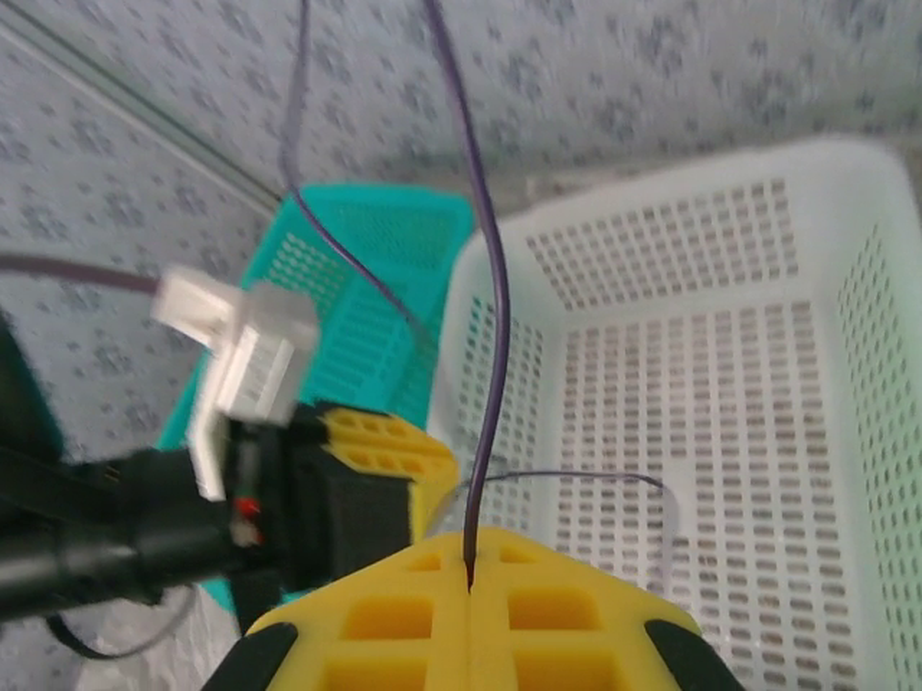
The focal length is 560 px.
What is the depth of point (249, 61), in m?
0.556
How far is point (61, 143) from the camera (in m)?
0.632
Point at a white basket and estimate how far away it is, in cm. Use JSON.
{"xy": [718, 310], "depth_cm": 39.2}
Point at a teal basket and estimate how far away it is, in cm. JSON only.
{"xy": [408, 233], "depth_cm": 52.1}
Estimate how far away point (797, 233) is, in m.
0.336
